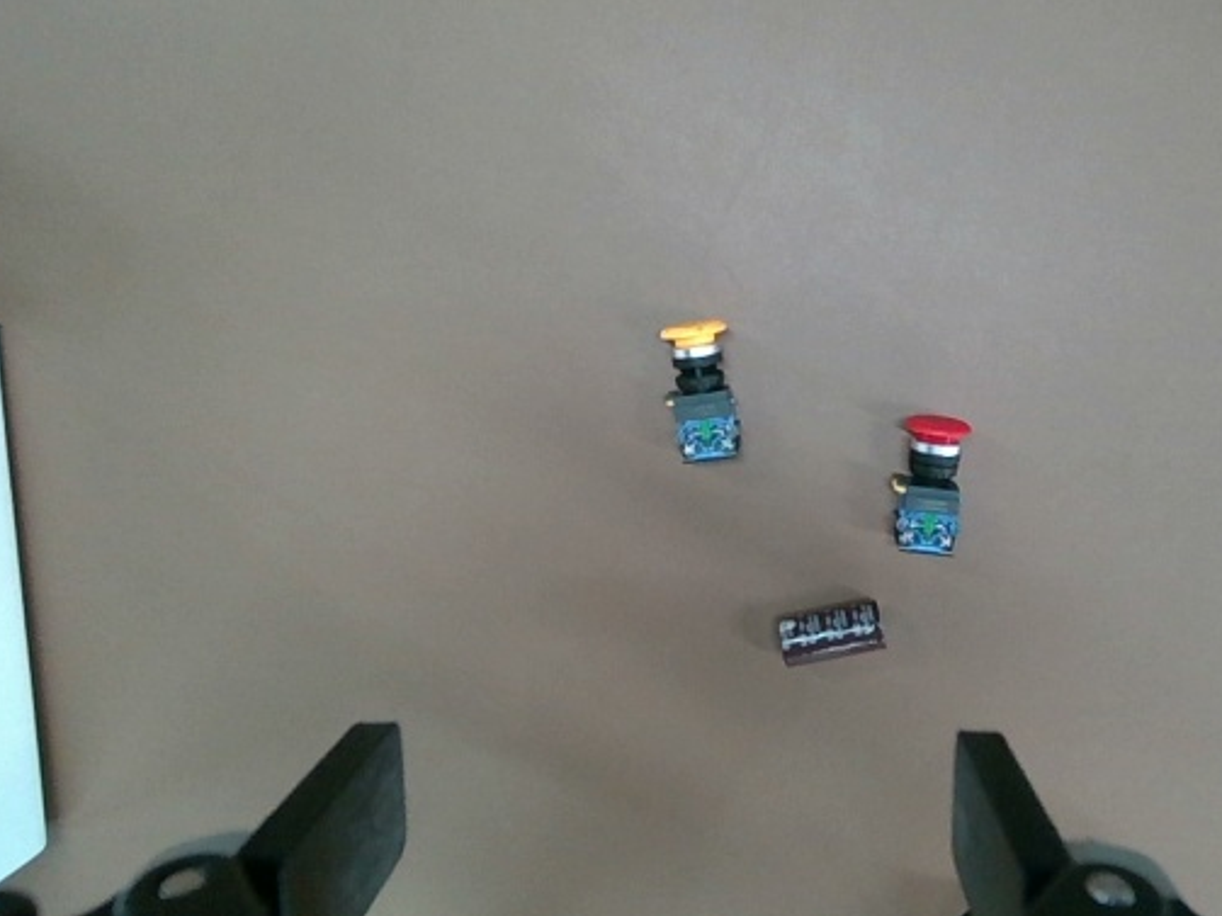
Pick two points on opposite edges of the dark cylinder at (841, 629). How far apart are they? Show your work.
Actual span ≈ 6.3 cm
Edges: (777, 641), (880, 622)
Span in the image = √((880 − 777)² + (641 − 622)²) = 105 px
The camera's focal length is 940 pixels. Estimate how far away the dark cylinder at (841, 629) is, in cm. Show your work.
Distance = focal length × actual span ÷ span in the image = 940 × 6.3 ÷ 105 = 56.4 cm
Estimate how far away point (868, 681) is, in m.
0.587
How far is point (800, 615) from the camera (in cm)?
57.1
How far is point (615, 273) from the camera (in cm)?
56.7
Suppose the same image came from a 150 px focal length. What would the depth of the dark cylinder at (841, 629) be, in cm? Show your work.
Distance = focal length × actual span ÷ span in the image = 150 × 6.3 ÷ 105 = 9.0 cm
